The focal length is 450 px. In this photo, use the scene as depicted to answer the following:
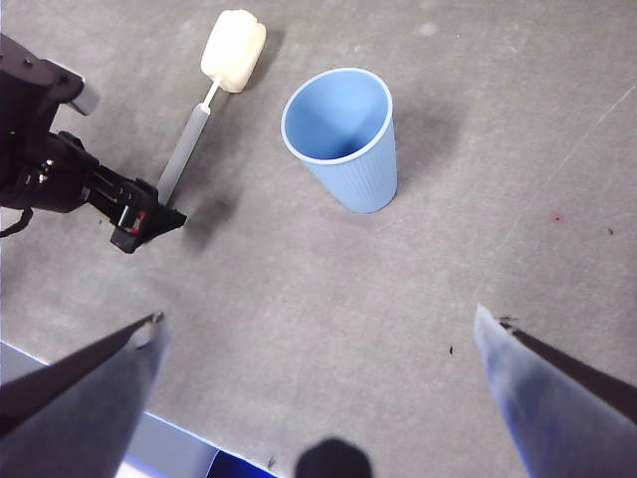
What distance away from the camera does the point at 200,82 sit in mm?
528

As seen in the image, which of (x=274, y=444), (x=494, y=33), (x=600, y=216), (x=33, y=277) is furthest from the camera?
(x=33, y=277)

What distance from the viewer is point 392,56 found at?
464 millimetres

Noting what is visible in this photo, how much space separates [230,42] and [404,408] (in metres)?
0.465

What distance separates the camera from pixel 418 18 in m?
0.473

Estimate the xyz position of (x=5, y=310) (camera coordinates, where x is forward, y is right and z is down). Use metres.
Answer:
(0.482, -0.344, 0.078)

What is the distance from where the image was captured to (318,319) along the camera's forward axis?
37.8 cm

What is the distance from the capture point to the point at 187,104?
520 millimetres

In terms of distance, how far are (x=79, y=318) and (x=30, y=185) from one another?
18.3 centimetres

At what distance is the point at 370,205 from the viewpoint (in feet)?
1.270

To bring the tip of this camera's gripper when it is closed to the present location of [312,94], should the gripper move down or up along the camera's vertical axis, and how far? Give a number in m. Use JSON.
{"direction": "up", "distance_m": 0.136}

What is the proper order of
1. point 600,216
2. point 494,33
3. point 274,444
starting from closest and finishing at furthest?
point 274,444
point 600,216
point 494,33

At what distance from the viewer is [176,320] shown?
16.42 inches

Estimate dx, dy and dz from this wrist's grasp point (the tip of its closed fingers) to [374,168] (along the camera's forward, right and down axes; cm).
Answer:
(19.5, 3.6, -7.6)

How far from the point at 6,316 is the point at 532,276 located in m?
0.519

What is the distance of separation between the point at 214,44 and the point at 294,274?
10.23 inches

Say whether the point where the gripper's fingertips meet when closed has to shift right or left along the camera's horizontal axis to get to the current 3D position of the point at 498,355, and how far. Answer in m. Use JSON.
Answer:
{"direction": "right", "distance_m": 0.039}

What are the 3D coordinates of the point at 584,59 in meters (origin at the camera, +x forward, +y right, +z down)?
(0.398, 0.228, -0.158)

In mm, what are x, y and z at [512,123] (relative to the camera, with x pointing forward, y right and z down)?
(395, 163, -100)

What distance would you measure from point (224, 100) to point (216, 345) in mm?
274

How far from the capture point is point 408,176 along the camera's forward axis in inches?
15.97

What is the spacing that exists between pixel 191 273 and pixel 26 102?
0.658 ft

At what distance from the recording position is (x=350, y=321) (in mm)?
370

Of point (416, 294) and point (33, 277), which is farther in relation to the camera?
point (33, 277)

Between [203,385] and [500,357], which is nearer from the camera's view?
[500,357]

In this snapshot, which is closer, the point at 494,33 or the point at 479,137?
the point at 479,137

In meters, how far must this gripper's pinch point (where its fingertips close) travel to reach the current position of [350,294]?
0.247
